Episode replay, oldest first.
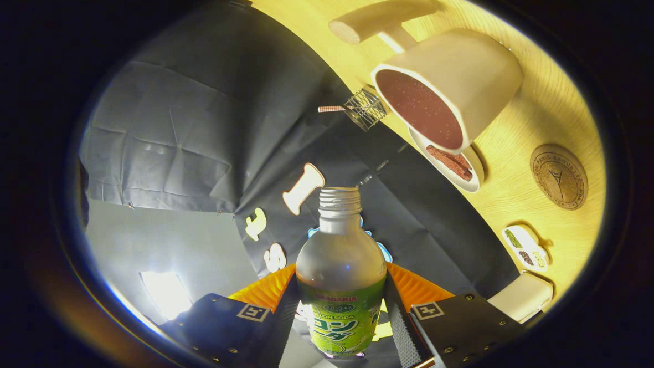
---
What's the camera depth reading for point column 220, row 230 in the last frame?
Estimated at 1.255 meters.
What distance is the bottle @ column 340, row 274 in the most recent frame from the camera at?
It's 0.094 meters away.
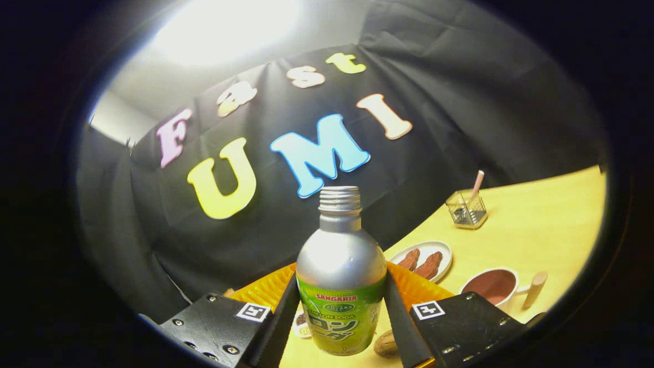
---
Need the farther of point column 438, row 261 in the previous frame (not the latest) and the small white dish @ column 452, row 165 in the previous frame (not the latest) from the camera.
It would be point column 438, row 261 in the previous frame (not the latest).
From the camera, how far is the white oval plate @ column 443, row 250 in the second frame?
That's 0.344 meters.
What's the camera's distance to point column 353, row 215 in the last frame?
Approximately 0.112 meters.
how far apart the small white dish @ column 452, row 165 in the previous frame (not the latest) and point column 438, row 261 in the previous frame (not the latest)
Roughly 0.385 meters in a straight line.
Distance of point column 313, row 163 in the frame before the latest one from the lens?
About 0.913 meters from the camera.
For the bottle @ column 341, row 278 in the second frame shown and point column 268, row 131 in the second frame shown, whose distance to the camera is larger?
Point column 268, row 131 in the second frame shown is the more distant one.
